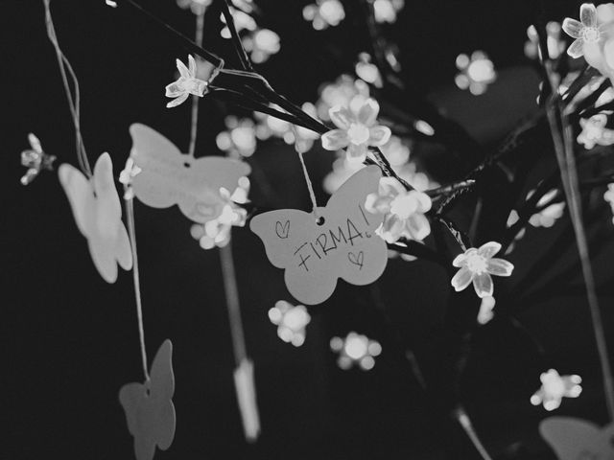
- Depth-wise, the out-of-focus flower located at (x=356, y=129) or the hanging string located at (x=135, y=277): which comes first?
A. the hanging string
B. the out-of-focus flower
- B
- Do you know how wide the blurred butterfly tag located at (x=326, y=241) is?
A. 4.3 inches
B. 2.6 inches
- B
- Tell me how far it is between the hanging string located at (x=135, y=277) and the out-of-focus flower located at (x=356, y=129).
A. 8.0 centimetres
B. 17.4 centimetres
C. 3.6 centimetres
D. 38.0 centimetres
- B
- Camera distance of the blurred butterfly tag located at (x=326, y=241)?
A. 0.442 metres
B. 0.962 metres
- A
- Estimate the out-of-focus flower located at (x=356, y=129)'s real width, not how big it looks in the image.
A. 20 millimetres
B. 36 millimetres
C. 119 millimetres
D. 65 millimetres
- B
